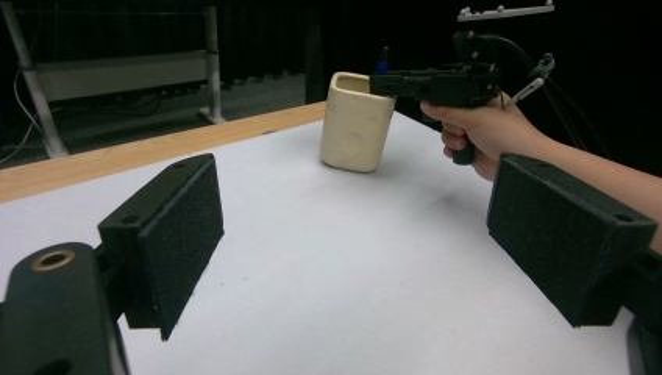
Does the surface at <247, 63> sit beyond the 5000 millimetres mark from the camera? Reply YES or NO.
NO
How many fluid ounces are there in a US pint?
There are 16 US fluid ounces in a US pint.
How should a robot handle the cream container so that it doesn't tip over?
It should grip the container gently but firmly by its sides and keep it upright.
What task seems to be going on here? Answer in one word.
Grasping
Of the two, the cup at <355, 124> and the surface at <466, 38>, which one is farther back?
cup at <355, 124>
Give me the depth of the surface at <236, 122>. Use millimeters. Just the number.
567
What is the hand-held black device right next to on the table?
It is right next to a cream-coloured cup-like container.
